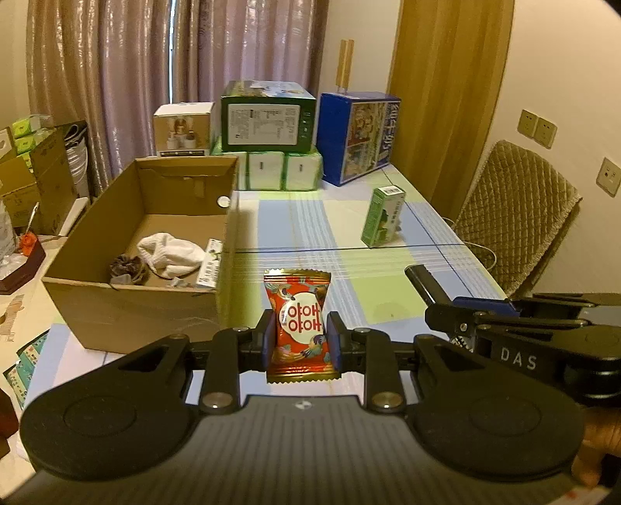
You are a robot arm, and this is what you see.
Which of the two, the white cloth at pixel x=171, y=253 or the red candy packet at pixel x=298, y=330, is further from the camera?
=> The white cloth is farther.
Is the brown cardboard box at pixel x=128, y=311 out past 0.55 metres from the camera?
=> No
